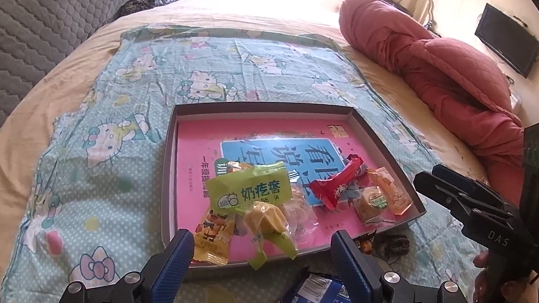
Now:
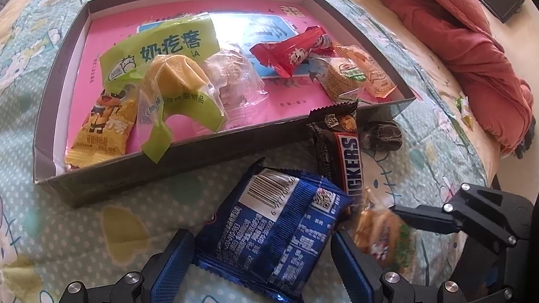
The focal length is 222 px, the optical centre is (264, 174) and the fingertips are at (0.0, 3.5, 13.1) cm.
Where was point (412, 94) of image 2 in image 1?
[424, 209]
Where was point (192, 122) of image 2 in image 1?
[273, 245]
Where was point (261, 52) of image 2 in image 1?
[316, 187]
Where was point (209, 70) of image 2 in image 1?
[285, 212]
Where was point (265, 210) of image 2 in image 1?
[312, 298]
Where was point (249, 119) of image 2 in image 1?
[306, 241]
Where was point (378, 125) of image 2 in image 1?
[392, 238]
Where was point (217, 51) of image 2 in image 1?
[291, 197]
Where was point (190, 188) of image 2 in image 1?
[265, 279]
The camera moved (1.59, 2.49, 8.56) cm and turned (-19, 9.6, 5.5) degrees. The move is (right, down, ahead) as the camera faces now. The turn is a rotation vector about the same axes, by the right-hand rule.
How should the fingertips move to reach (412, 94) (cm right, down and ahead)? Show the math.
In image 1: (424, 209)
Lens distortion: too large to triangulate
Estimated depth ≈ 17.8 cm
Right of the camera ≈ 15.0 cm
Down from the camera ≈ -8.1 cm
From the fingertips = (right, down, depth) - fingertips = (15.0, -8.1, 17.8) - (0.0, 3.5, 13.1) = (15.0, -11.6, 4.7) cm
Between the fingers? no
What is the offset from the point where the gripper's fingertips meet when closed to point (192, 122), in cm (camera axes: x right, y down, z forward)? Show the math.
In image 1: (273, 245)
Lens distortion: too large to triangulate
Estimated depth ≈ 11.2 cm
Right of the camera ≈ -3.9 cm
Down from the camera ≈ -2.8 cm
From the fingertips = (right, down, depth) - fingertips = (-3.9, -2.8, 11.2) - (0.0, 3.5, 13.1) = (-3.9, -6.3, -1.9) cm
Between the fingers? no
